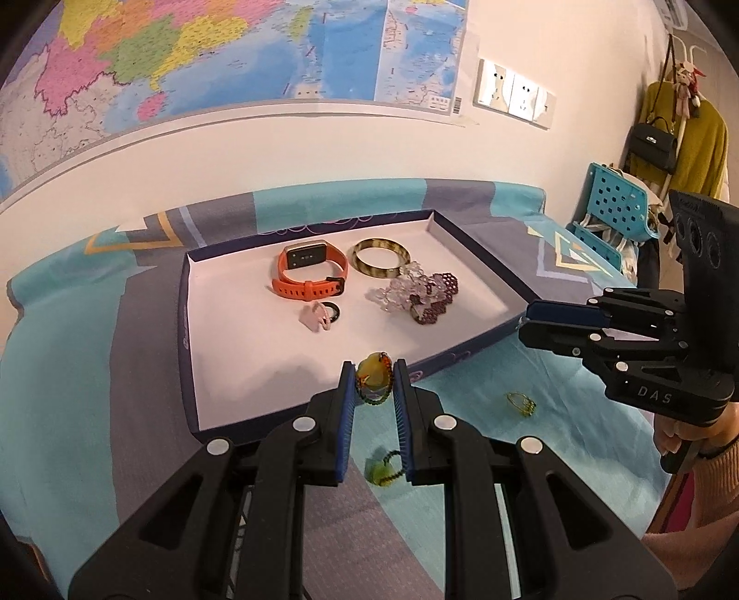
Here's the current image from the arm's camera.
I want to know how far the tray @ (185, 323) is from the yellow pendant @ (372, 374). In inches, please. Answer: 6.0 inches
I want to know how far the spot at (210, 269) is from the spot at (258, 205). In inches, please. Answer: 4.2 inches
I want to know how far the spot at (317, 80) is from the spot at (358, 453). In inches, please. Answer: 14.7 inches
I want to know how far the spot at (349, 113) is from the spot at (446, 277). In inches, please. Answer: 9.5 inches
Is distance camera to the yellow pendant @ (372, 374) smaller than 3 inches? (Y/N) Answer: N
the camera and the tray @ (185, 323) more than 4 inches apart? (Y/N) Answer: Y
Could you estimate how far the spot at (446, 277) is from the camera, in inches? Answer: 10.9 inches
